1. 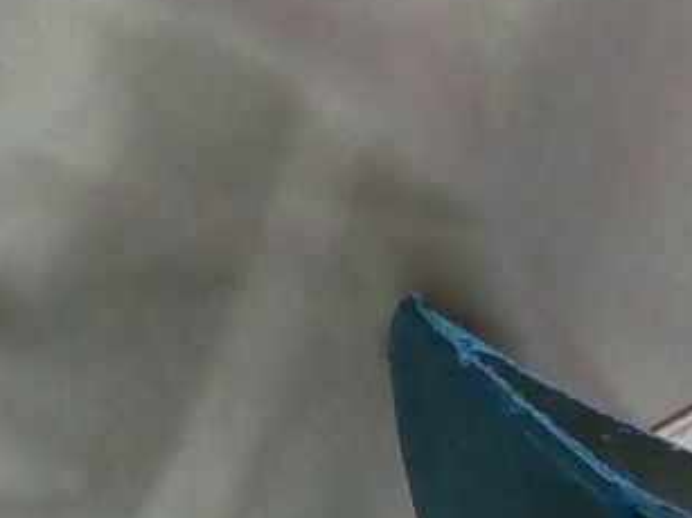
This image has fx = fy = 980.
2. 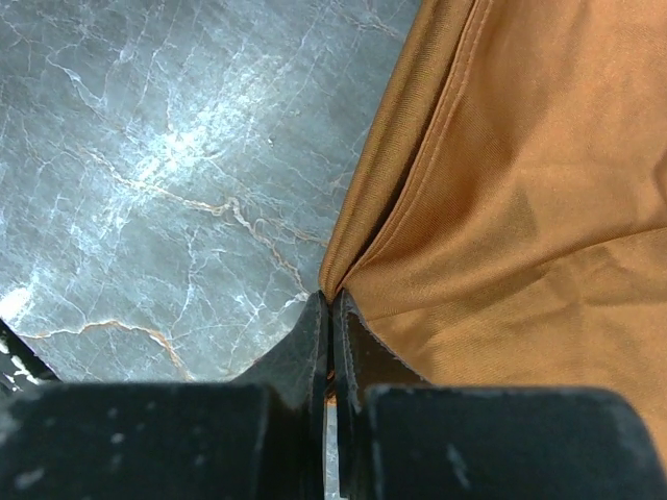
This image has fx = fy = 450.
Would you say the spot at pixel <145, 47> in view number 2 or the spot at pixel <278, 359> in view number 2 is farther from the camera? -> spot at pixel <145, 47> in view number 2
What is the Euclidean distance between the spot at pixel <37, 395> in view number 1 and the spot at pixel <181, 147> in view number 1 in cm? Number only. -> 4.7
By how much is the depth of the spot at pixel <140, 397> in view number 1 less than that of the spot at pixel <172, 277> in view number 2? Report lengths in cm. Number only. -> 3.5
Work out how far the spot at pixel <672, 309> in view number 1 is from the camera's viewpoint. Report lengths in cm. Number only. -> 16.3
